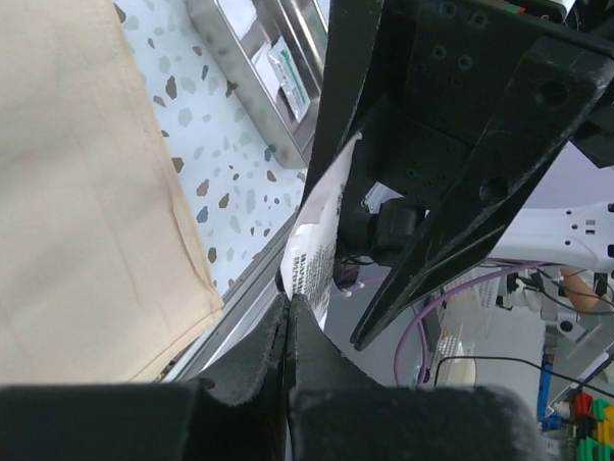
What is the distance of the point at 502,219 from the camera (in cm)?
15.3

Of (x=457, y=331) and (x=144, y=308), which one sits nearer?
(x=144, y=308)

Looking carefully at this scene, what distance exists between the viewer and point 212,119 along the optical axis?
1.317 feet

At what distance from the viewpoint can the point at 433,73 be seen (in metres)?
0.142

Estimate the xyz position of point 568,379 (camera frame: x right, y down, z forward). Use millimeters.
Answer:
(435, 248, 645)

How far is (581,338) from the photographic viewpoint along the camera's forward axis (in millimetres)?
733

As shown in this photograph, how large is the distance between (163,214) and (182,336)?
0.376 ft

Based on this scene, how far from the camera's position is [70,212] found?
289 mm

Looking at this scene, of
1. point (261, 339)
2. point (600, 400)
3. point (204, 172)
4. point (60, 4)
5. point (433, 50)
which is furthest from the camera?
point (600, 400)

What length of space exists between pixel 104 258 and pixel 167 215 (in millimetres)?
67

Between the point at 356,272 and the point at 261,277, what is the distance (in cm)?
21.3

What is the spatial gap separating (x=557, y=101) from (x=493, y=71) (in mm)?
26

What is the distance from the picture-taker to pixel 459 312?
3.895 ft

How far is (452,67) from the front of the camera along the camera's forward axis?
0.136 m

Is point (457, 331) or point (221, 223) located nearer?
point (221, 223)

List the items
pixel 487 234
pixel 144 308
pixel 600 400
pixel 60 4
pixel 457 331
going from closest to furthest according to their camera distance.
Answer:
pixel 487 234, pixel 60 4, pixel 144 308, pixel 457 331, pixel 600 400

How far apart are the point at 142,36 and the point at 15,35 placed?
0.326 ft

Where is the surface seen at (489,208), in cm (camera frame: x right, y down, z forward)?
(6.1, -0.7, 13.1)

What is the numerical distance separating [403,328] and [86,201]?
687 mm

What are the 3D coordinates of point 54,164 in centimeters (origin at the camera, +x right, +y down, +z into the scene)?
(-17.7, -4.6, 27.9)

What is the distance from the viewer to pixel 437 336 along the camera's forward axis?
1009mm

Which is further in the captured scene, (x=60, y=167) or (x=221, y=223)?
(x=221, y=223)

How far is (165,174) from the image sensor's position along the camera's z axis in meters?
0.351
